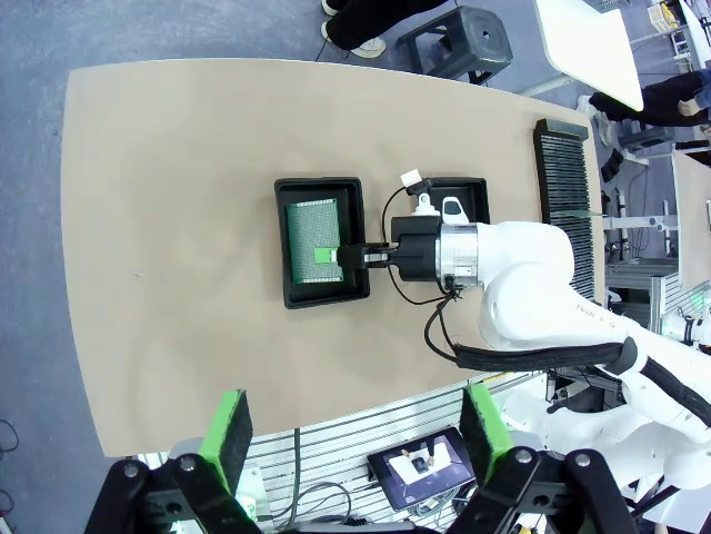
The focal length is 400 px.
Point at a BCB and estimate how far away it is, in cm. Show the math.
Pixel: (312, 238)
Endpoints: (311, 202), (317, 282)
Apparent span = sqrt((317 - 311)**2 + (282 - 202)**2) = 80 px
Physical span ~ 12.5 cm
Depth = focal length * physical span / apparent span = 400 * 12.5 / 80 = 62.5 cm
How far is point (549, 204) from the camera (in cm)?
81.6
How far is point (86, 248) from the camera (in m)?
0.476
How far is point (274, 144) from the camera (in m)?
0.585
